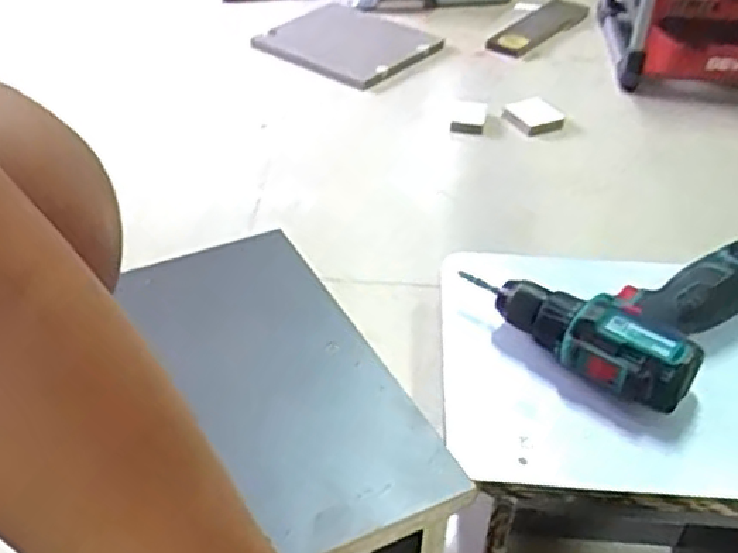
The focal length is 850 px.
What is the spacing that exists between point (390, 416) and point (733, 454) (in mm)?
259

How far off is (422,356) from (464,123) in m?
0.540

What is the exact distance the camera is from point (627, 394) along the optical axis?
0.636 metres

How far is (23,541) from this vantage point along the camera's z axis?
30.4 cm

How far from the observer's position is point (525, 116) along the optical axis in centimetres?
153.5

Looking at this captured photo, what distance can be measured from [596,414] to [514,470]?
0.285ft

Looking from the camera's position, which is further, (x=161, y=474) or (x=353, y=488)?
(x=353, y=488)

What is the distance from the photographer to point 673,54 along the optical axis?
5.345 ft

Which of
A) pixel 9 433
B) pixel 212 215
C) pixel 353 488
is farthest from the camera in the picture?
pixel 212 215

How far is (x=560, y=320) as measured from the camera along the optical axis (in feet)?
2.130

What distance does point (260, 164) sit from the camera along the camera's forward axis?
133.2 centimetres

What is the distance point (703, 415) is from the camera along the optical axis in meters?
0.648

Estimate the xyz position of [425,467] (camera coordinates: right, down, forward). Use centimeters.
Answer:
(3.3, 11.3, 50.1)

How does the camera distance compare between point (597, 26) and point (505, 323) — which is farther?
point (597, 26)

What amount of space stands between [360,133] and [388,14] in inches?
18.71

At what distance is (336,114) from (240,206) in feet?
0.925

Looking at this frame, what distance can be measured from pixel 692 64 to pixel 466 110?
19.84 inches

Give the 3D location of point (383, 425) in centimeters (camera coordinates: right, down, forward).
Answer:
(0.9, 9.4, 53.2)

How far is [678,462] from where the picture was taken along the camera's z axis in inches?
23.62

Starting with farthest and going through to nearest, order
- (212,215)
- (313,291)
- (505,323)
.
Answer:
1. (212,215)
2. (505,323)
3. (313,291)

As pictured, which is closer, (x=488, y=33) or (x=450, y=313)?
(x=450, y=313)

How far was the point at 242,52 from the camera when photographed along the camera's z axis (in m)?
1.714

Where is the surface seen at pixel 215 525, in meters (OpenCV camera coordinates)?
(-0.057, 0.093, 0.314)
